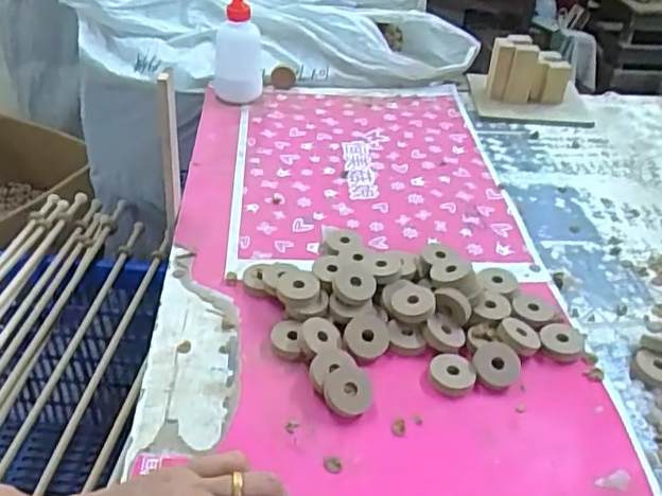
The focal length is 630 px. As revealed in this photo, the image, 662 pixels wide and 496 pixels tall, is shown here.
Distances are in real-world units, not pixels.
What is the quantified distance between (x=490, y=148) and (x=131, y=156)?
0.570 meters

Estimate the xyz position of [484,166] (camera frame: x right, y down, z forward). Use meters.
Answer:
(0.177, -0.094, 0.731)

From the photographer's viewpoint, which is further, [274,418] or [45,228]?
[45,228]

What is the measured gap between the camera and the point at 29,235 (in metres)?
0.981

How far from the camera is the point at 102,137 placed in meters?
1.018

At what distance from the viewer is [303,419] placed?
446mm

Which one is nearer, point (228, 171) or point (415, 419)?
point (415, 419)

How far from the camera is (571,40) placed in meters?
1.835

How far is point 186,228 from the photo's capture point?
61.2 centimetres

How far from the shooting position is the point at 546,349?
0.504 m

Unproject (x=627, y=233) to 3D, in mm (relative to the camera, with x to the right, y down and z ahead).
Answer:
(305, -15, 650)

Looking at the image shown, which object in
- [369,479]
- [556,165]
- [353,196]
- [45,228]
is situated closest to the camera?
[369,479]

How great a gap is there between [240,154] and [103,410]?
0.622 m

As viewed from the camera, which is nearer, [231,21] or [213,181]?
[213,181]

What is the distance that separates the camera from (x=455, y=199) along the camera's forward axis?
674 millimetres

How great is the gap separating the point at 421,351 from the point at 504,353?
0.063 meters

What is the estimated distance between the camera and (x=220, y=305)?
529 millimetres

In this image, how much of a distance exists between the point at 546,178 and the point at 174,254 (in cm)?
42.3

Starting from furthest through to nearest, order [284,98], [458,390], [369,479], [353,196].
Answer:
1. [284,98]
2. [353,196]
3. [458,390]
4. [369,479]

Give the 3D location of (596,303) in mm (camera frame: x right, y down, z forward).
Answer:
(237, 50, 564)

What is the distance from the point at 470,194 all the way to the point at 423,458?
34.0cm

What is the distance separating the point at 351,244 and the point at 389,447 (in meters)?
0.211

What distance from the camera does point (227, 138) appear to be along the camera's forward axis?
0.754m
